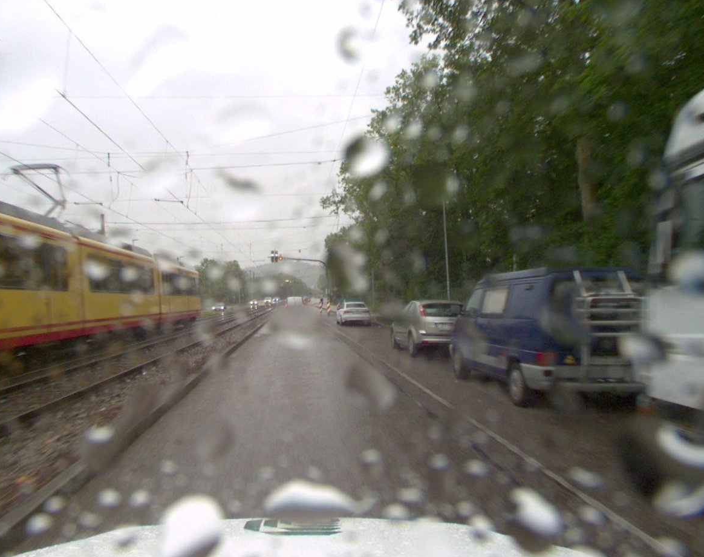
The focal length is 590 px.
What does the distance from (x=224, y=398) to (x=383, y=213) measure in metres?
37.3

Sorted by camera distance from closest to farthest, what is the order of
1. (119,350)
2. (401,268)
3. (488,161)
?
(119,350) < (488,161) < (401,268)

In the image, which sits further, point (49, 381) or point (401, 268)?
point (401, 268)

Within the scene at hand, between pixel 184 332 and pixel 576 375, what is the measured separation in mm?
23455

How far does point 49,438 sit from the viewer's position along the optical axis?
19.5 ft

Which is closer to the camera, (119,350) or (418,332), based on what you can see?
(418,332)

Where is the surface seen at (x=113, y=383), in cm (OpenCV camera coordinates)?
(-443, 191, 1028)

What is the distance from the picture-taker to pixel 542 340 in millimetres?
8013

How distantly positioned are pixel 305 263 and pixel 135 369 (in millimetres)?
46849

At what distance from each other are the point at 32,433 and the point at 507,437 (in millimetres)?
5929

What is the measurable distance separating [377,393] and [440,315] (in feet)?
20.0

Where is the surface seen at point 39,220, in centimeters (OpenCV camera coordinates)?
(-796, -145, 1403)

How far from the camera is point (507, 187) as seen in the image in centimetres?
2359

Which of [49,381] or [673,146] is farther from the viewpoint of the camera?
[49,381]

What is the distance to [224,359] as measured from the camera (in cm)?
1469

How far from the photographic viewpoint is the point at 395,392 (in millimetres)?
9697

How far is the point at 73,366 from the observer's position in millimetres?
12333

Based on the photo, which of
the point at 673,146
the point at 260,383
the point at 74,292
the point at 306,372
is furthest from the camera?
the point at 74,292

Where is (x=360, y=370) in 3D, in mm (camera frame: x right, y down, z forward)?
(86, 1915, 12337)

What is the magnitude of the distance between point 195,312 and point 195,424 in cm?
2863

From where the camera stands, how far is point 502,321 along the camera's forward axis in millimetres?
8819

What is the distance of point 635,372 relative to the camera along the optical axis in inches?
184

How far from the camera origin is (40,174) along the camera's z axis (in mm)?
16948
